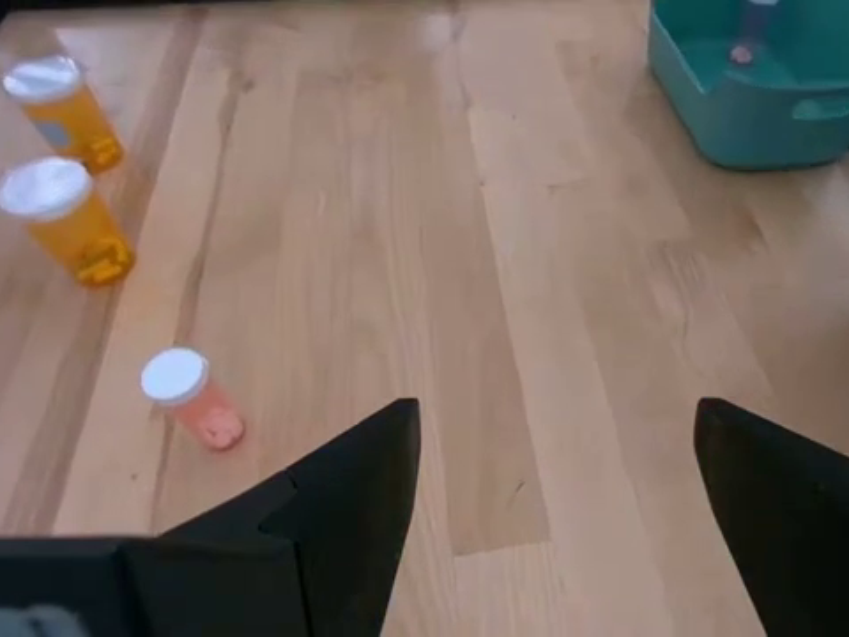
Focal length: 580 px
> To swap the pink bottle at column 177, row 386 and the white cap at column 45, row 188, which way should someone at the camera slide the pink bottle at column 177, row 386, right or left?
left
> If a hook dragged the white cap at column 45, row 188 horizontally until it lined up with the picture's centre, would it move right or left?
right
> Scanning this photo from top to bottom, which of the pink bottle at column 177, row 386 or the white cap at column 45, row 188 do you reach last?
the pink bottle
